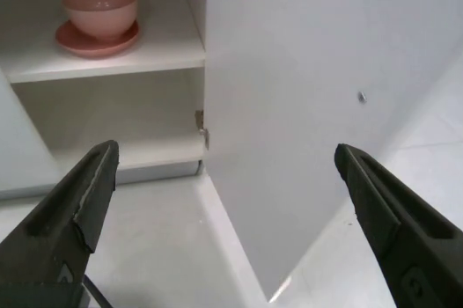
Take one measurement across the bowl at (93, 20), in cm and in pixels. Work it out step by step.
Physical span ≈ 12.2 cm
Opposite edges: (71, 20), (135, 20)
Span in the image = 135 - 71 = 64 px
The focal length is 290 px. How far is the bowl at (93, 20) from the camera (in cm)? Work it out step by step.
Distance = focal length * physical span / span in the image = 290 * 12.2 / 64 = 55.3 cm
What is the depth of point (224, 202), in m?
0.71
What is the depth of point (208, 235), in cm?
78.8
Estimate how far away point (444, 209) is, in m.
0.85
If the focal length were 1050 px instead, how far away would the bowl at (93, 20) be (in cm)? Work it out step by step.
Distance = focal length * physical span / span in the image = 1050 * 12.2 / 64 = 200.2 cm
